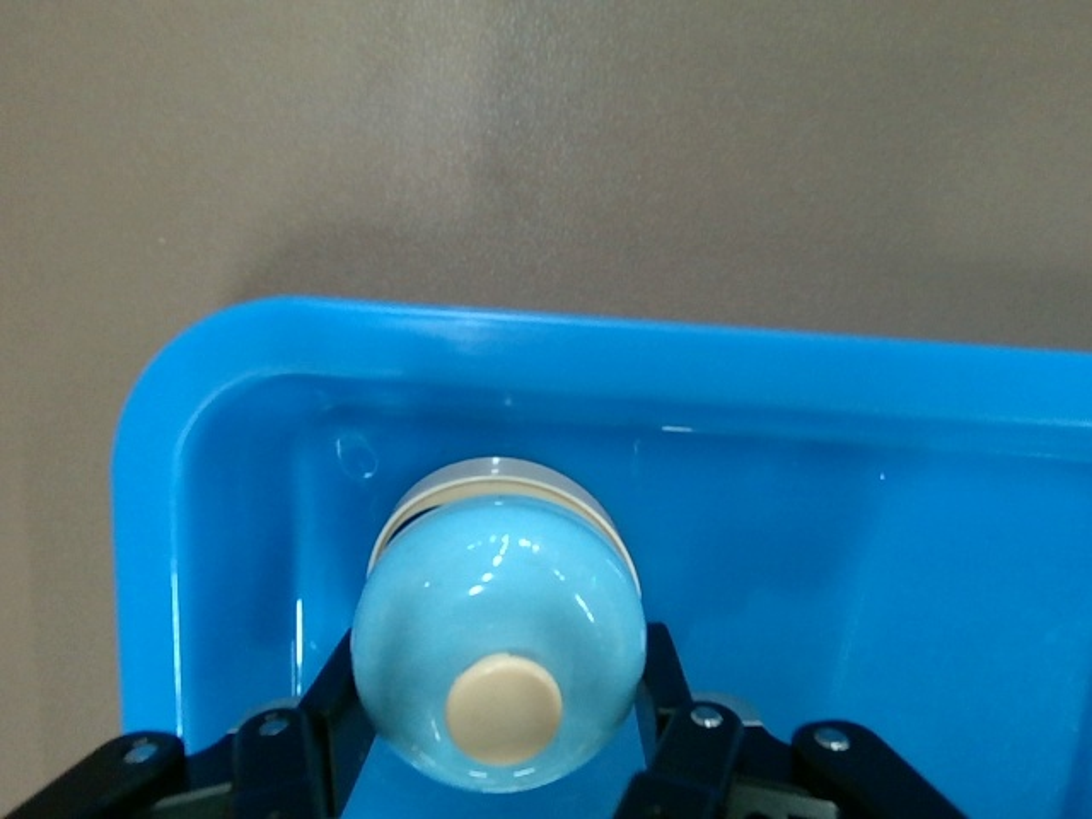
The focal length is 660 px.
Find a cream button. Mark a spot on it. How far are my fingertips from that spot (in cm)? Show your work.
Where the fingertips would meet: at (506, 652), depth ≈ 16.4 cm
Cream button: at (505, 698), depth ≈ 11.1 cm
Forward = object depth − fingertip depth = 11.1 − 16.4 = -5.3 cm
Right of the fingertips ≈ 0.3 cm
Down from the fingertips ≈ -1.2 cm
Total distance = √(forward² + right² + down²) = √((-5.3)² + 0.3² + (-1.2)²) = 5.4 cm
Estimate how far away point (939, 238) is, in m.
0.144
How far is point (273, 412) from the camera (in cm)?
13.2
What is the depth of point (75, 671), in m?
0.164
